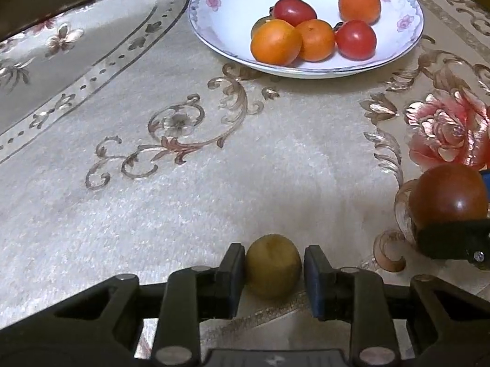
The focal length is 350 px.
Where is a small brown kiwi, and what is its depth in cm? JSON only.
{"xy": [273, 272], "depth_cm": 13.7}
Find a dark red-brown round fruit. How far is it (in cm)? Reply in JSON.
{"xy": [448, 194], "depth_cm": 14.3}
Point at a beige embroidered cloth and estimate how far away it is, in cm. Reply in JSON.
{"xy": [133, 152], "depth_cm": 19.9}
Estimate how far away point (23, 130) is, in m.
0.208
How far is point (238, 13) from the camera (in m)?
0.263
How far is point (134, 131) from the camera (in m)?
0.209
